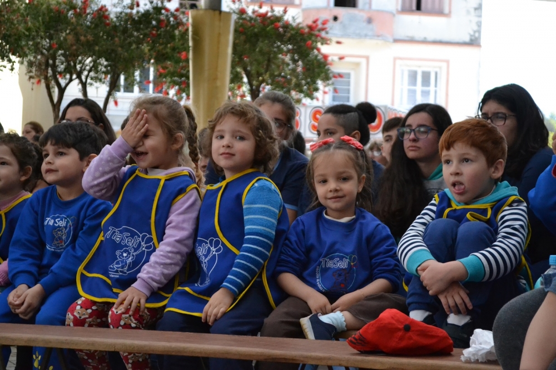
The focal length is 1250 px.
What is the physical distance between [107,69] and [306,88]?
492 centimetres

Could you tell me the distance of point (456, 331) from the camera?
5.11 meters

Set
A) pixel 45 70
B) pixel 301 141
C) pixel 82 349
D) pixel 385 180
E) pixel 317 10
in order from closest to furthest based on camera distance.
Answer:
pixel 82 349
pixel 385 180
pixel 301 141
pixel 45 70
pixel 317 10

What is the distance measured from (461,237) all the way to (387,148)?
5.16 meters

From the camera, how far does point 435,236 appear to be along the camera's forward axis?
5.41 metres

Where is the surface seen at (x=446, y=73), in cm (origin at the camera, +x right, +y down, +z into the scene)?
(557, -370, 4126)

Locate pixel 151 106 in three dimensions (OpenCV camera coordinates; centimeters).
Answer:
(-63, -39, 618)

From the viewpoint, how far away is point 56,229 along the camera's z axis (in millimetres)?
6525

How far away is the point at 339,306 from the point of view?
564 centimetres

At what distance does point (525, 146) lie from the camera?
6.82 meters

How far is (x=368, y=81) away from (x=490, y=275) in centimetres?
3572

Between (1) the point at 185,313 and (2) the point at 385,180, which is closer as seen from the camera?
(1) the point at 185,313

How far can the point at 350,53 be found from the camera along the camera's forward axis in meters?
41.0

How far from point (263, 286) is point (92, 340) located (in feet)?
4.21

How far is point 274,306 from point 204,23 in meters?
6.81

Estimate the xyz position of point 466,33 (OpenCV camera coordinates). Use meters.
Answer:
(6.30, -5.07, 41.80)

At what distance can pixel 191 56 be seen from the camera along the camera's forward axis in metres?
12.4

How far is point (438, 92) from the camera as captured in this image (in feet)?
135

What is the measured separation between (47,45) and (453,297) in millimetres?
15069

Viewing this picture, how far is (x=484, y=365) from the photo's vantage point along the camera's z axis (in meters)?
4.17

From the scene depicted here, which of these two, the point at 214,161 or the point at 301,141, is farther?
the point at 301,141

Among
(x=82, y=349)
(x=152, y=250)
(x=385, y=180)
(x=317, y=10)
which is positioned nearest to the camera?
(x=82, y=349)

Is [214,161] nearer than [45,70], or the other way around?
[214,161]
